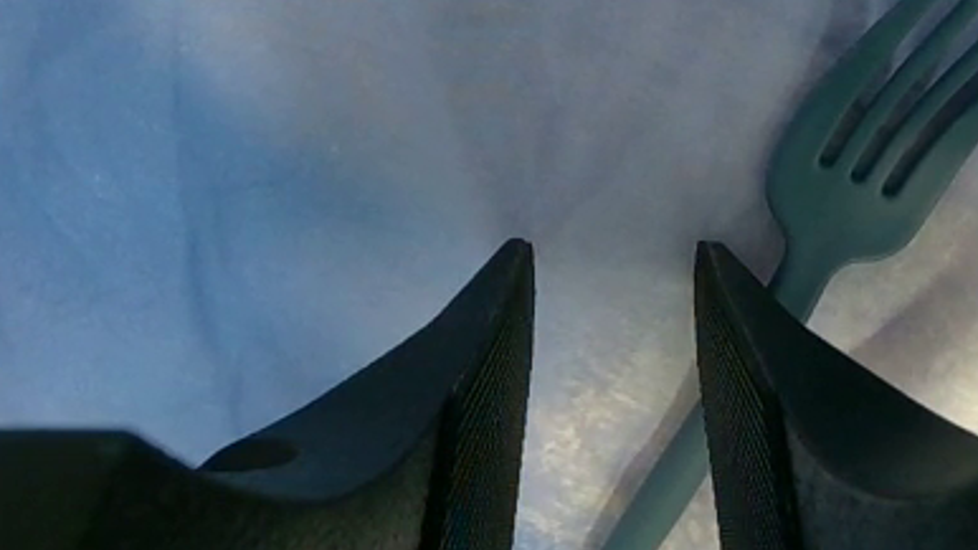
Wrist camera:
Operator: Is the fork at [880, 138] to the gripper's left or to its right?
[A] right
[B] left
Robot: A
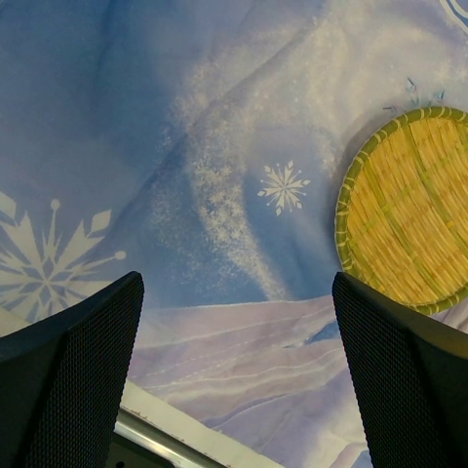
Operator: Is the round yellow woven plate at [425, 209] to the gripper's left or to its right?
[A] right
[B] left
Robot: A
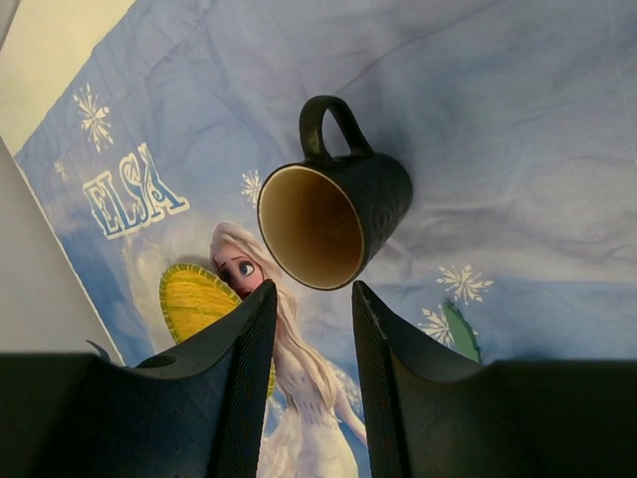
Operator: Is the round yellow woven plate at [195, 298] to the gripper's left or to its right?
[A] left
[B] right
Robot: A
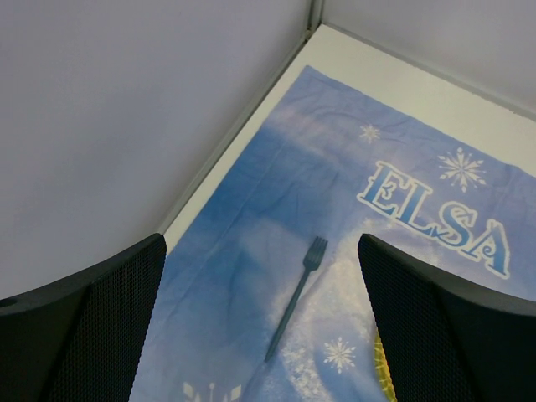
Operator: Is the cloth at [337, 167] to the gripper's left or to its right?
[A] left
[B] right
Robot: B
